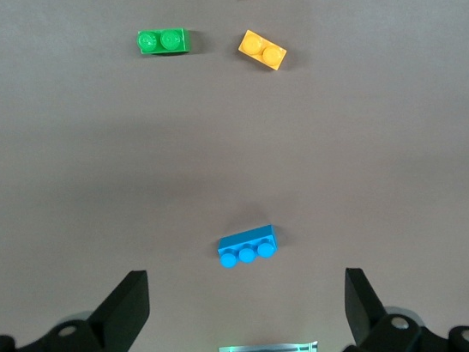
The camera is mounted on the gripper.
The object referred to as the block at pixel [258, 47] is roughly 6.0 centimeters long.
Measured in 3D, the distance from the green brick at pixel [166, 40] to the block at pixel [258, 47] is 12.4 centimeters.
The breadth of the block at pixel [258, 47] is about 3.0 centimeters.
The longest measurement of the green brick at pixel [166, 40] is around 7.0 centimeters.
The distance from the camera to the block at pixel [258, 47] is 45.9 centimeters.
